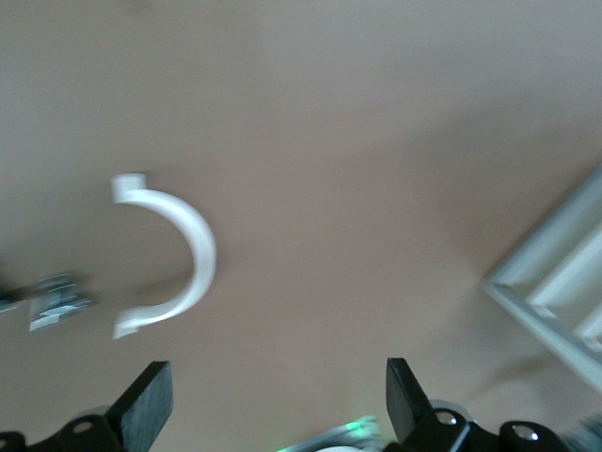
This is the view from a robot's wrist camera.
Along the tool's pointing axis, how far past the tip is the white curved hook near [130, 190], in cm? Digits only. 23.3
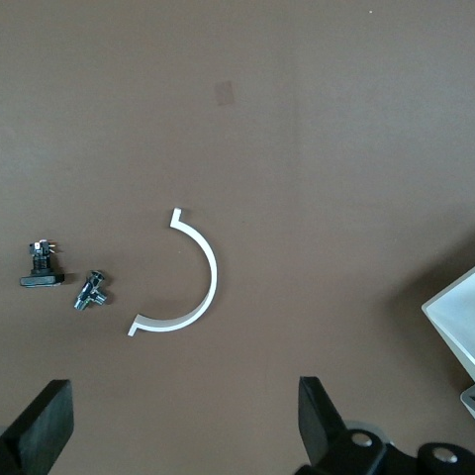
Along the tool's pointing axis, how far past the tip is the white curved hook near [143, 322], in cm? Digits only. 38.9
